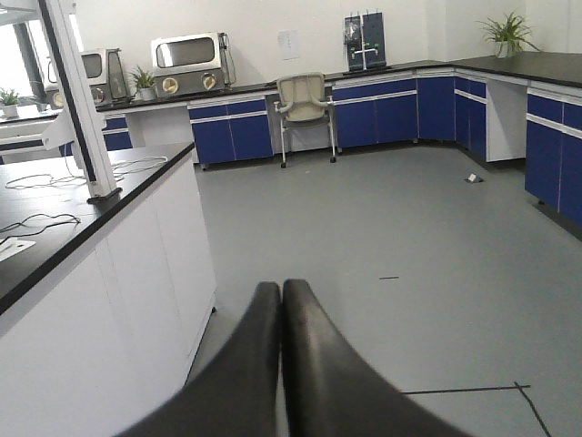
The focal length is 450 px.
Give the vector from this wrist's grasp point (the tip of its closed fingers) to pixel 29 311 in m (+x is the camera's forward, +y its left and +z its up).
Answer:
(0.698, 0.451, -0.174)

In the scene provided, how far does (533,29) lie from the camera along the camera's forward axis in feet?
12.559

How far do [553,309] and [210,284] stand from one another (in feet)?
4.524

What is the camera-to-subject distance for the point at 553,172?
7.775ft

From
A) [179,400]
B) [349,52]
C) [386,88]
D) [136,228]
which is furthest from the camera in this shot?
[349,52]

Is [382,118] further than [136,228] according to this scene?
Yes

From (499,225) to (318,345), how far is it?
269.8 cm

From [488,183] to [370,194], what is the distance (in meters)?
0.808

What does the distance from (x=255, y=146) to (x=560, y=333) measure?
3357 millimetres

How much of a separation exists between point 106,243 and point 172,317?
0.498 meters

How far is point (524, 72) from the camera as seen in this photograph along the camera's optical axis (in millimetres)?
2701

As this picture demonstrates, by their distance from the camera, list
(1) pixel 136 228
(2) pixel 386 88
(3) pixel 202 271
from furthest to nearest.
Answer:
(2) pixel 386 88 → (3) pixel 202 271 → (1) pixel 136 228

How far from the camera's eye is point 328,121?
4339 millimetres

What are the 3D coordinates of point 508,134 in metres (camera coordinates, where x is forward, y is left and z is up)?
(3.294, -1.665, 0.469)

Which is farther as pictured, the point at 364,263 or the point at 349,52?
the point at 349,52

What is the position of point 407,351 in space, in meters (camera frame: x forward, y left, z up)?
(1.619, -0.459, -0.548)

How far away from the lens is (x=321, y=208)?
3142mm

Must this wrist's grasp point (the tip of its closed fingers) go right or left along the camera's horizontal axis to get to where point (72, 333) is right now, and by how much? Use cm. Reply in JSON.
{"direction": "left", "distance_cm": 43.4}

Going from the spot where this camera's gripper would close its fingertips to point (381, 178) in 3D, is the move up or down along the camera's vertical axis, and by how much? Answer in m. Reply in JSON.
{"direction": "up", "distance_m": 0.190}

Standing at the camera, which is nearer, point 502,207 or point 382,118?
point 502,207

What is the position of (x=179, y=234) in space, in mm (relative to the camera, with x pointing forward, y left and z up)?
(1655, 367, -131)

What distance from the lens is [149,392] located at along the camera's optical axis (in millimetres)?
1292

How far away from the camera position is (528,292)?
1851mm

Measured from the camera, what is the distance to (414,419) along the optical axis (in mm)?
62

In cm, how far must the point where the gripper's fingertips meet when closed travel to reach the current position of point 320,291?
202.2

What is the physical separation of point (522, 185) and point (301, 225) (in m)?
1.508

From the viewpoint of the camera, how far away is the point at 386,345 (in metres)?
1.669
